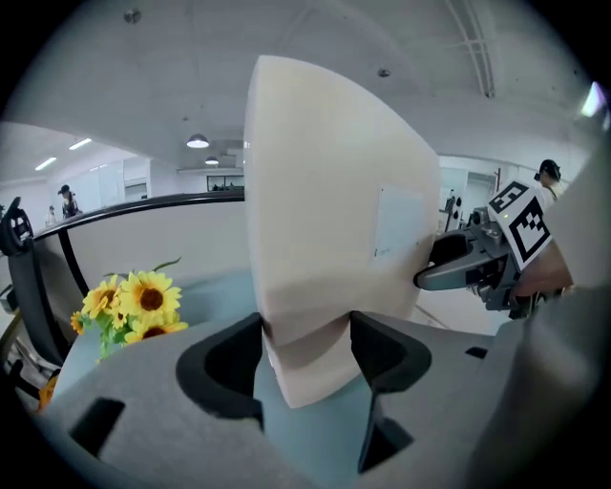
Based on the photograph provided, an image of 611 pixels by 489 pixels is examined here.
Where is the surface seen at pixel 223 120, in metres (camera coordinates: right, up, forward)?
(-2.464, 3.740, 3.305)

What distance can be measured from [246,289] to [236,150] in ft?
21.34

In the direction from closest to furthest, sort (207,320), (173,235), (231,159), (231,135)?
(207,320), (173,235), (231,135), (231,159)

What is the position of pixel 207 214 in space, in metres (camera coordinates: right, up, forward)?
(-0.281, 0.080, 0.372)

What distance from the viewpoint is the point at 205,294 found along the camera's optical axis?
0.34 m

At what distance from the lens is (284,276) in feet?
0.29

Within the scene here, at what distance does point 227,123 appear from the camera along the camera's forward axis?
11.520ft

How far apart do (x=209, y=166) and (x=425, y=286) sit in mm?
7281

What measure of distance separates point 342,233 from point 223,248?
1.402 feet

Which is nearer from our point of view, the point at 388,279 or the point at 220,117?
the point at 388,279

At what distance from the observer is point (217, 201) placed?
1.254 ft

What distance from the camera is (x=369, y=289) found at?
0.12 metres

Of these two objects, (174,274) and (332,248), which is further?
(174,274)

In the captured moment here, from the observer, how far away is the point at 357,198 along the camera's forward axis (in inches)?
3.93

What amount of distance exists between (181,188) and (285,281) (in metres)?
7.32

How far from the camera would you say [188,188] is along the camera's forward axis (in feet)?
16.38

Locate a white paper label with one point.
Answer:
(395, 222)

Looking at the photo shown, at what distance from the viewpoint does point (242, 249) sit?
0.45 m
